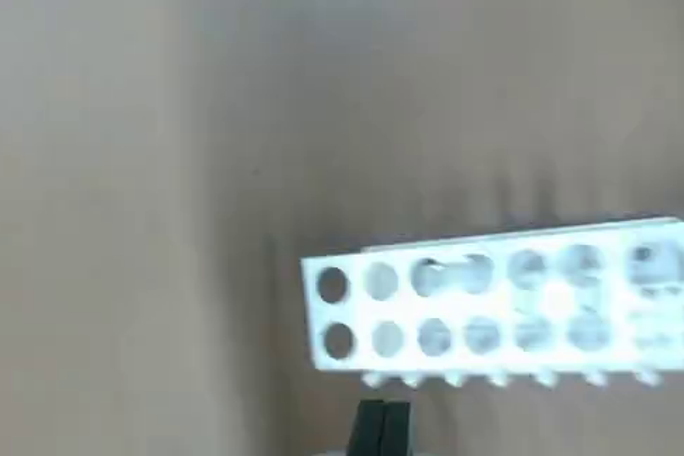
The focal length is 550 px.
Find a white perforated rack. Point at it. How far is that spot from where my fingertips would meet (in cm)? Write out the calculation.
Where the fingertips would meet: pixel (388, 426), depth: about 15.6 cm
White perforated rack: pixel (596, 300), depth: about 27.7 cm
Forward = object depth - fingertip depth = 27.7 - 15.6 = 12.1 cm
Right of the fingertips: about 9.9 cm
Down from the fingertips: about -2.2 cm
Total distance = sqrt(forward^2 + right^2 + down^2) = sqrt(12.1^2 + 9.9^2 + (-2.2)^2) = 15.8 cm
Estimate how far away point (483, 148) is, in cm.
38.7
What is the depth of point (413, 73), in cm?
40.0
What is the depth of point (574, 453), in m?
0.378
